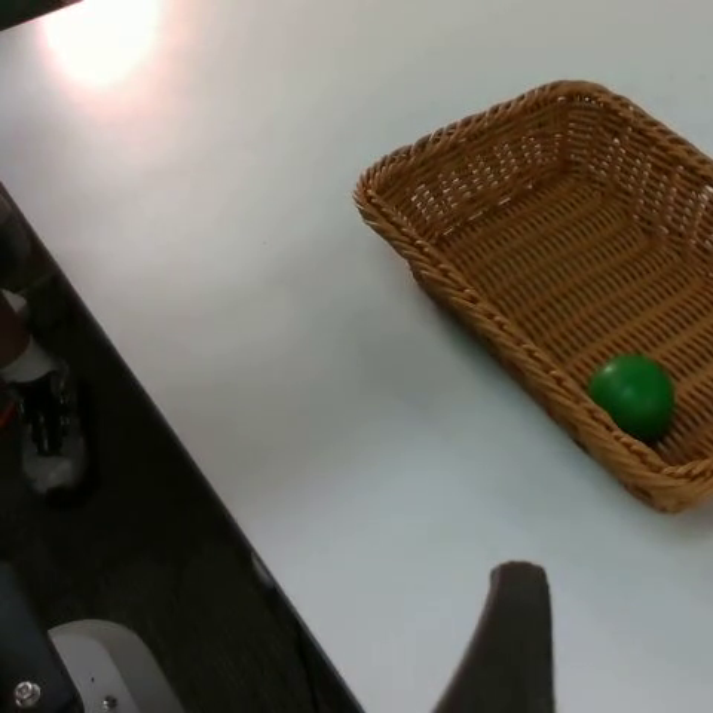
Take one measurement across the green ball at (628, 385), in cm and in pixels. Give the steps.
Actual size ≈ 4.3 cm
Edge pixels: (606, 363), (669, 426)
Size in the image = √((669 − 606)² + (426 − 363)²) = 89 px
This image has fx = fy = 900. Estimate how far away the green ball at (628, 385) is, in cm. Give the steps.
Depth = focal length × actual size ÷ size in the image = 900 × 4.3 ÷ 89 = 43.5 cm
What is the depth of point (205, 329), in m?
0.544
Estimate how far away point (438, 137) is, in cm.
56.0
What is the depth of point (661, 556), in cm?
42.9
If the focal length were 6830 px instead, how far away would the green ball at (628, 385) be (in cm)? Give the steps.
Depth = focal length × actual size ÷ size in the image = 6830 × 4.3 ÷ 89 = 330.0 cm
